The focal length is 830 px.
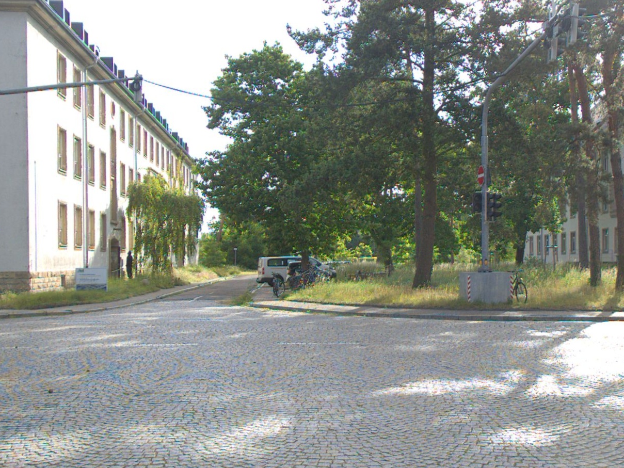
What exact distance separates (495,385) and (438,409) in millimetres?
2040

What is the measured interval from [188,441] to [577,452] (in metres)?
3.24

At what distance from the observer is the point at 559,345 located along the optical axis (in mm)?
14801

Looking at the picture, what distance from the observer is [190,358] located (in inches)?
526

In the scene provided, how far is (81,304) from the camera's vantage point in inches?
1301

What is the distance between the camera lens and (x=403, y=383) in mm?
10407

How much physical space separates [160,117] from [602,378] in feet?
231

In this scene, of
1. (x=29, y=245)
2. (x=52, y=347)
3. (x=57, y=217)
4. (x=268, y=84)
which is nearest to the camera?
(x=52, y=347)

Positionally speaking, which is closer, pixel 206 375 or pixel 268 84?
pixel 206 375

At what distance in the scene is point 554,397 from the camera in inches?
363

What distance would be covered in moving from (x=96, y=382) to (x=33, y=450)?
4.00m

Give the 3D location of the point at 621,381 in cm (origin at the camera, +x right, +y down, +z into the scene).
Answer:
(400, 182, 1050)

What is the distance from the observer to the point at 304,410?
8530 mm

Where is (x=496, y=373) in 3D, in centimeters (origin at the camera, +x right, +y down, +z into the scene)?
(257, 185, 1141)

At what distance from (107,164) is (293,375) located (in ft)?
139

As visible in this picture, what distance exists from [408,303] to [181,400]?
1770 cm

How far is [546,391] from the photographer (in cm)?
960

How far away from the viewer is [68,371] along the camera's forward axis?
479 inches

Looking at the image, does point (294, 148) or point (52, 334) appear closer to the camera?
point (52, 334)

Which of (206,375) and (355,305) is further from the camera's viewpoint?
(355,305)

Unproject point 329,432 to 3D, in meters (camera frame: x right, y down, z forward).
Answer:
(0.15, 1.67, 7.34)

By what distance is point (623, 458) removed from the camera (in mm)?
6322

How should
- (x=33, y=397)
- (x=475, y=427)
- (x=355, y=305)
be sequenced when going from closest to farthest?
1. (x=475, y=427)
2. (x=33, y=397)
3. (x=355, y=305)
